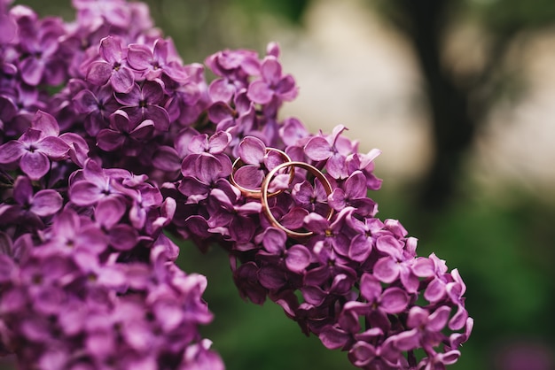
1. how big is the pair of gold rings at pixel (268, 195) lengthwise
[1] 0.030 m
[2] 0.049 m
[1] 0.030 m
